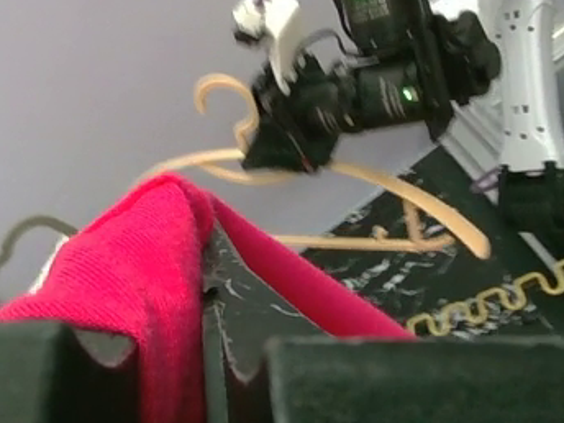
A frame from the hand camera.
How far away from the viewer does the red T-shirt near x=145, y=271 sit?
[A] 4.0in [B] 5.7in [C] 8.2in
[A]
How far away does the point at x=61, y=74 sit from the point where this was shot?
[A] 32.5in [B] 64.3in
[A]
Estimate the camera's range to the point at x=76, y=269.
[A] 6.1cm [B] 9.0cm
[B]
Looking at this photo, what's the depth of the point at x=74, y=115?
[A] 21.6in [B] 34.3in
[B]
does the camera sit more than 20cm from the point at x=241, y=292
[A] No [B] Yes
[A]
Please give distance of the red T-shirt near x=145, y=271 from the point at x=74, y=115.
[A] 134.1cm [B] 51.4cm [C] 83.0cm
[C]
